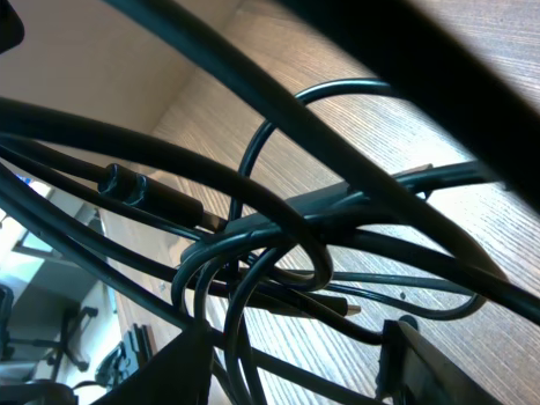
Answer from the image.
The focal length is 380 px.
In the comparison between point (139,350) and point (14,251), the closer to the camera is point (139,350).
Depth-wise, of point (36,370) and point (91,37), the nearer is point (91,37).
The camera sees point (309,238) at a depth of 81mm.
Point (304,79) is at a depth of 492mm.
